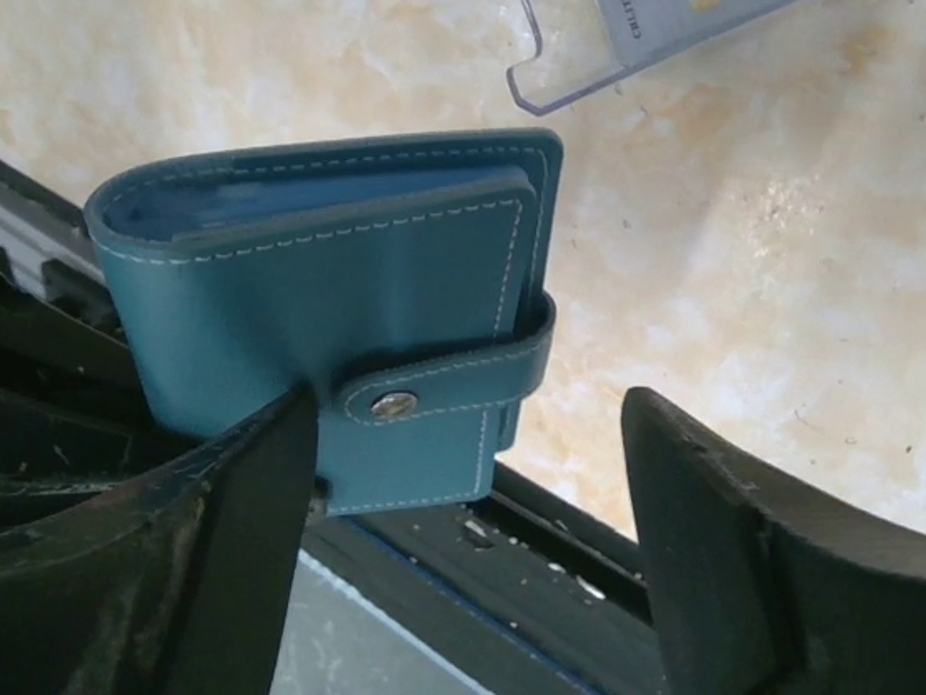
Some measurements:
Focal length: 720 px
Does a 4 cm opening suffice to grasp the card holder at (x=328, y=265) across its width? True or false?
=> false
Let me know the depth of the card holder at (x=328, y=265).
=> about 0.116 m
